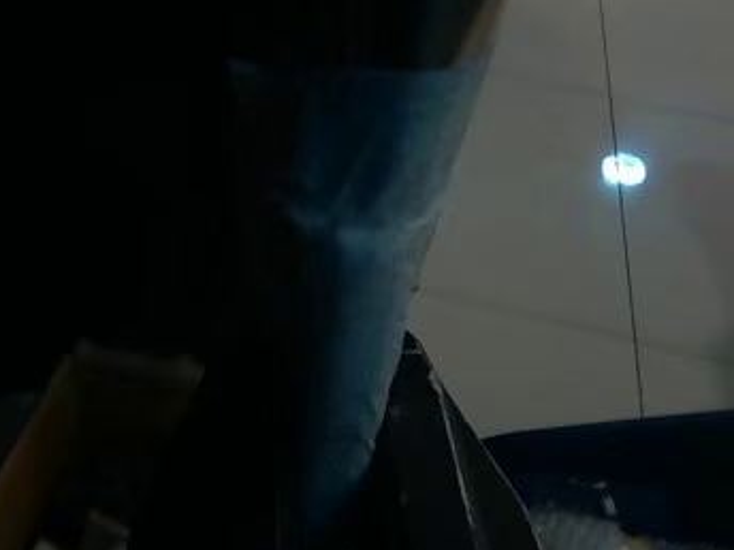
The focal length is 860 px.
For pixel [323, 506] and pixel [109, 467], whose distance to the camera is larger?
Pixel [109, 467] is the farther one.
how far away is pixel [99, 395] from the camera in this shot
The depth is 761mm.
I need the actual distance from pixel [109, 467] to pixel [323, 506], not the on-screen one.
Around 776mm.
